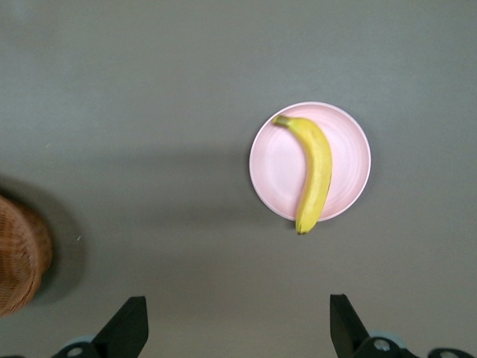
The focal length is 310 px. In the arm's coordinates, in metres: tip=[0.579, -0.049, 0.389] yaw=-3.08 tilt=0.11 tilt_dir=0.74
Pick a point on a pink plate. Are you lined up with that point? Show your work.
Pink plate: pixel (277, 162)
Where the gripper would land: (270, 181)
Error right in the image: about 0.013 m
Error up in the image: about 0.032 m
Image right, in the arm's axes = (cos(yaw), sin(yaw)) = (cos(-3.08), sin(-3.08)) = (-0.998, -0.062)
Image up, in the arm's axes = (-sin(yaw), cos(yaw)) = (0.062, -0.998)
Move = error right * image right + error up * image up = 0.013 * (-0.998, -0.062) + 0.032 * (0.062, -0.998) = (-0.011, -0.033) m
Goal = tip + move = (0.579, -0.049) + (-0.011, -0.033) = (0.568, -0.082) m
Length of the move = sqrt((-0.011)^2 + (-0.033)^2) = 0.035 m
Lined up (within 0.02 m)? 0.035 >= 0.02, so no
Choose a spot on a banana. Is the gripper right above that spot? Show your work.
Banana: pixel (304, 129)
Where the gripper would land: (270, 181)
Error right in the image: about 0.054 m
Error up in the image: about 0.086 m
Image right, in the arm's axes = (cos(yaw), sin(yaw)) = (cos(-3.08), sin(-3.08)) = (-0.998, -0.062)
Image up, in the arm's axes = (-sin(yaw), cos(yaw)) = (0.062, -0.998)
Move = error right * image right + error up * image up = 0.054 * (-0.998, -0.062) + 0.086 * (0.062, -0.998) = (-0.049, -0.089) m
Goal = tip + move = (0.579, -0.049) + (-0.049, -0.089) = (0.530, -0.138) m
Length of the move = sqrt((-0.049)^2 + (-0.089)^2) = 0.102 m
Lined up (within 0.02 m)? 0.102 >= 0.02, so no
